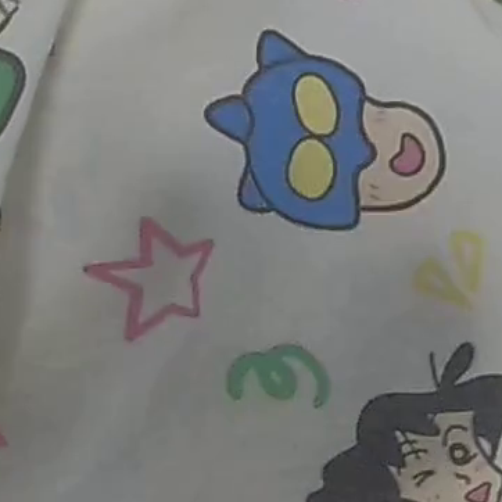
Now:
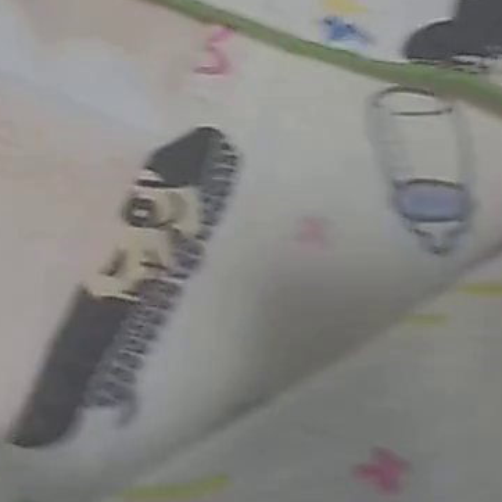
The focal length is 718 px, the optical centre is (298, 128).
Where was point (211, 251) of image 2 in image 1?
out of view
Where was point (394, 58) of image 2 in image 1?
out of view
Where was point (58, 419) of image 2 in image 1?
out of view
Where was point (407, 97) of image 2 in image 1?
out of view
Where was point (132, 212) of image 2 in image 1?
out of view
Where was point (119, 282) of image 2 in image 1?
out of view
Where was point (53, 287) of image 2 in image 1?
out of view
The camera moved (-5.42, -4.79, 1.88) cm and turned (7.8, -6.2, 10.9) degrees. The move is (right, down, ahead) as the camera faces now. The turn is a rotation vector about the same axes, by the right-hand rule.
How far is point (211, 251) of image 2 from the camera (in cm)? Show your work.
In image 1: out of view, so can't triangulate
Estimated depth: about 13.5 cm
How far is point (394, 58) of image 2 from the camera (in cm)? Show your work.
In image 1: out of view, so can't triangulate
Estimated depth: about 15.6 cm
